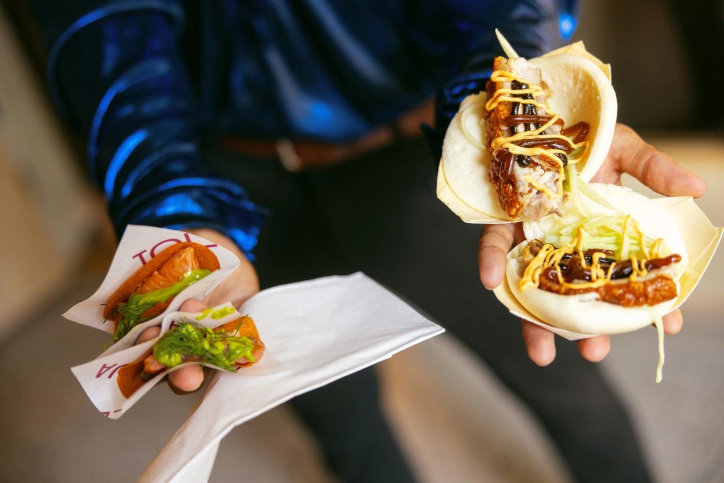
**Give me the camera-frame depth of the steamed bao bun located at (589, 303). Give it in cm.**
roughly 41.9 centimeters

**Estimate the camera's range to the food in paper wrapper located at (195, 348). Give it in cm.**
roughly 41.4 centimeters

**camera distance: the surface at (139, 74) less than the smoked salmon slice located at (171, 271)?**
no

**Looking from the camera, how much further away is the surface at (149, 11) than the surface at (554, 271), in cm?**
roughly 18.5 centimeters

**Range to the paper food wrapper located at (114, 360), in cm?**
roughly 41.8 centimeters

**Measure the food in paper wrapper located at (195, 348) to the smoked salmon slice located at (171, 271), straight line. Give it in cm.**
roughly 5.7 centimeters

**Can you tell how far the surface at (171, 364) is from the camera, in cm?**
roughly 41.1 centimeters

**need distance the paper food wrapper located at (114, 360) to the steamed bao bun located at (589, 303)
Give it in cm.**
roughly 28.4 centimeters

